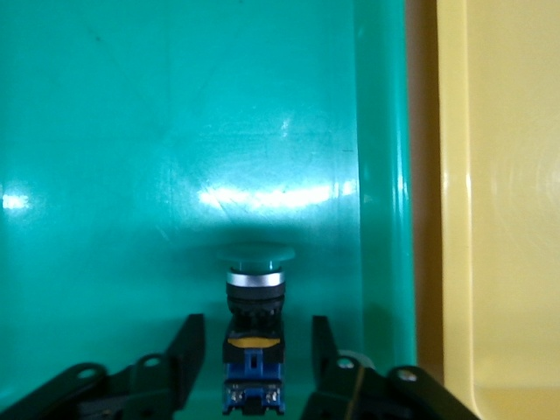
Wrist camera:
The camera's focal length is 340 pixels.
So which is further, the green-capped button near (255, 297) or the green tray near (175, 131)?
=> the green tray
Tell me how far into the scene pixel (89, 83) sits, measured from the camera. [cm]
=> approximately 18.9 centimeters
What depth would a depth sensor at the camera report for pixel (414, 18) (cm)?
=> approximately 18.7 centimeters
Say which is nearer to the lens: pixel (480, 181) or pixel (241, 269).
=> pixel (241, 269)
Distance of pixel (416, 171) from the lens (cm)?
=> approximately 18.3 centimeters
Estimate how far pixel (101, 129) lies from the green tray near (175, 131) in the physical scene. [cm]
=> approximately 4.2 centimeters
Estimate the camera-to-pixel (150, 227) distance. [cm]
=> approximately 18.9 centimeters
